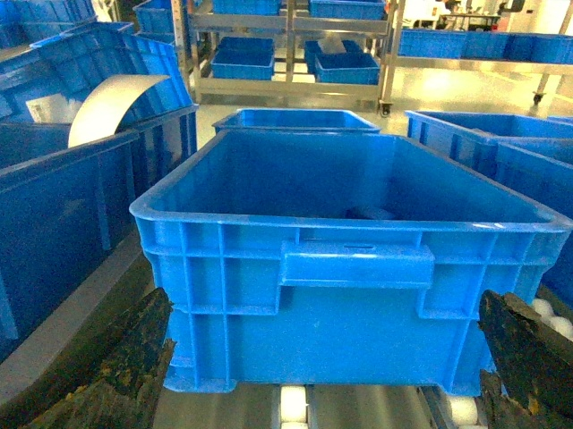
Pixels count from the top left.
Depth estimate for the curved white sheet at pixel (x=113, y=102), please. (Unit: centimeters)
approximately 56.2 centimeters
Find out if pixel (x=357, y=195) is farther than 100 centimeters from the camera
nope
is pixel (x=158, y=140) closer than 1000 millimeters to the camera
yep
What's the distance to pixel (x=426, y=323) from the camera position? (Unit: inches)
approximately 11.1 inches
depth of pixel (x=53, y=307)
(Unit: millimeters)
approximately 404 millimeters
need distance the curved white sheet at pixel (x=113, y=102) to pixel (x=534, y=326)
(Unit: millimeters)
approximately 624 millimeters
